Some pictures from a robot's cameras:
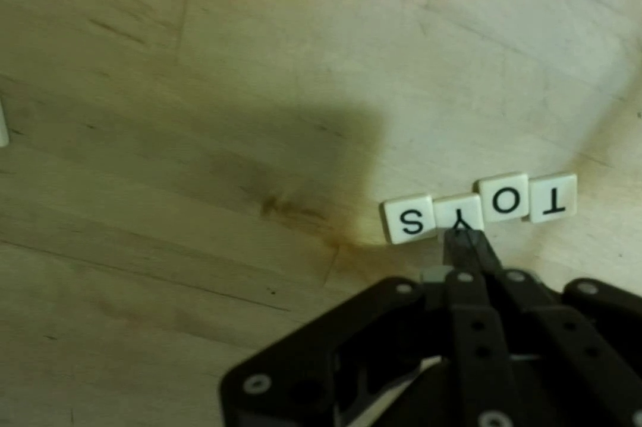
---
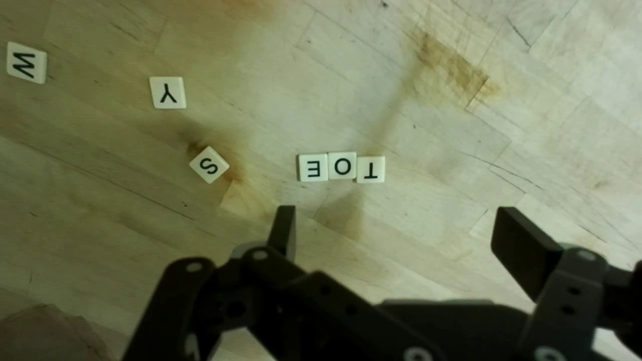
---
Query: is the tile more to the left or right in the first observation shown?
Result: Right
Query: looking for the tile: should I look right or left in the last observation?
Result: Left
